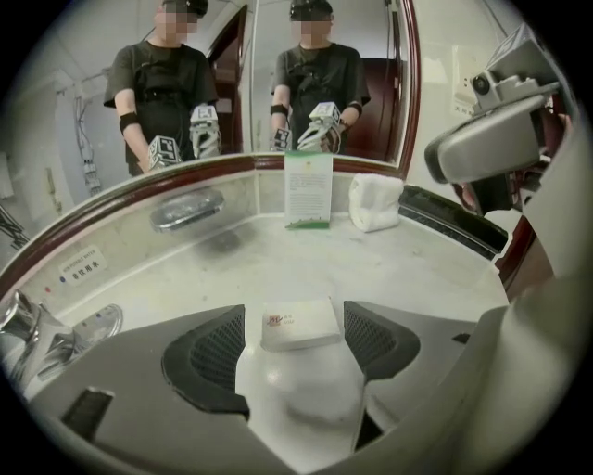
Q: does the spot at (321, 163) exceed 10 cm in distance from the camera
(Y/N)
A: Y.
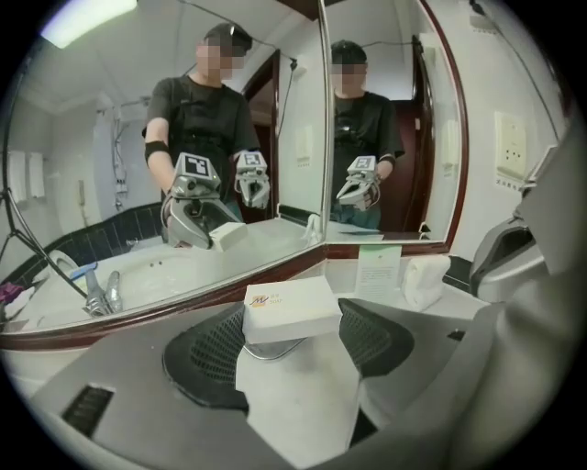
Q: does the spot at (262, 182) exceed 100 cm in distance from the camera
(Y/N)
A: N.
